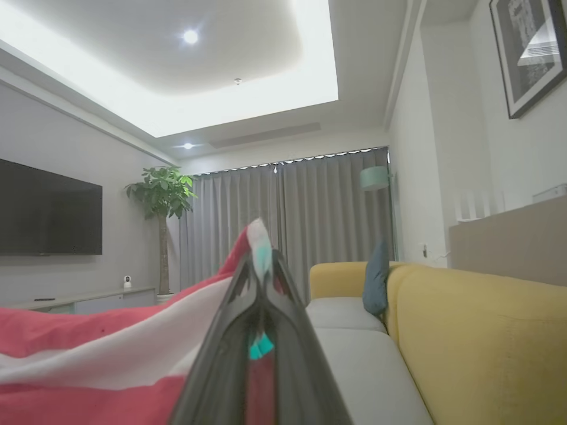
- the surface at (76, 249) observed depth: 98.9in
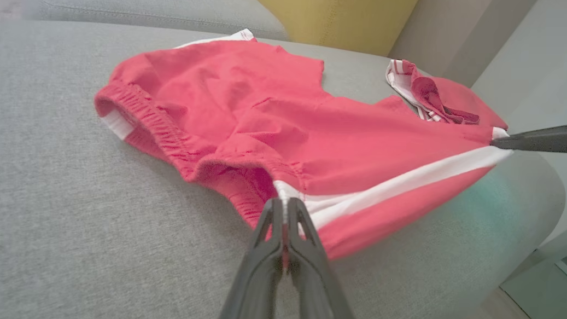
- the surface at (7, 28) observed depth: 11.1in
